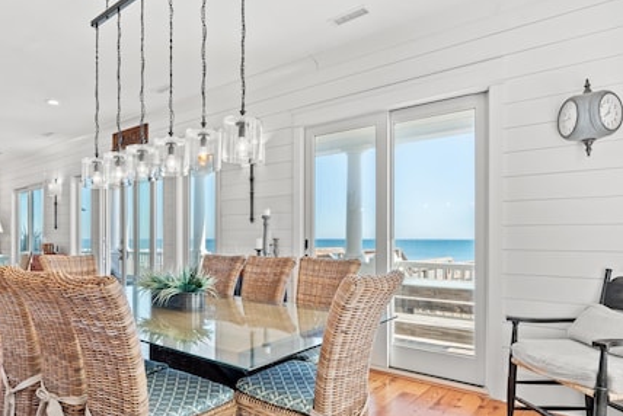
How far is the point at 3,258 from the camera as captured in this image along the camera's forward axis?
533 cm

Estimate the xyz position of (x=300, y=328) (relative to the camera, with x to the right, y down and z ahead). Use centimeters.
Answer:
(-5, 56, 203)

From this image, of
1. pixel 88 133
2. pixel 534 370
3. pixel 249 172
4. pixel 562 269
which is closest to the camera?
pixel 534 370

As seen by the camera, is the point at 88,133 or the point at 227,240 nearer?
the point at 227,240

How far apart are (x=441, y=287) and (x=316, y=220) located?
1.22 m

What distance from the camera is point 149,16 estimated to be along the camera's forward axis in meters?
3.21

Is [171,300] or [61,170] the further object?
[61,170]

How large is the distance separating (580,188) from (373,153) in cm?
147

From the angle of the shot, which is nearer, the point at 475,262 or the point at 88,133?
the point at 475,262

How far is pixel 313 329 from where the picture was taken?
2000mm

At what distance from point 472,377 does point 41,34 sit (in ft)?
13.5

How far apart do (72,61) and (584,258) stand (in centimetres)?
425

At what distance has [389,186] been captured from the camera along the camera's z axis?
3639mm

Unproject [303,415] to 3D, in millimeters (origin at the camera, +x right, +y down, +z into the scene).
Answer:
(-32, 791, 1636)

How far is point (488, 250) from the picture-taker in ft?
10.4

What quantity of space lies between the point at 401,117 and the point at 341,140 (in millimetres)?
549

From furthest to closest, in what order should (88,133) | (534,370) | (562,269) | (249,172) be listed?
(88,133) > (249,172) > (562,269) > (534,370)

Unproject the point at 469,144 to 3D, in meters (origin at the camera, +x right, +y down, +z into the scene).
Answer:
(1.12, -0.44, 3.38)

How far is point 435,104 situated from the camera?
3.51 metres

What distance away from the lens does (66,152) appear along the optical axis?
268 inches

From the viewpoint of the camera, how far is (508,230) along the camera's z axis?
3068mm

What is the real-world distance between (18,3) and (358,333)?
308 cm

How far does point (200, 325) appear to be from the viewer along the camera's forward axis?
6.89 ft
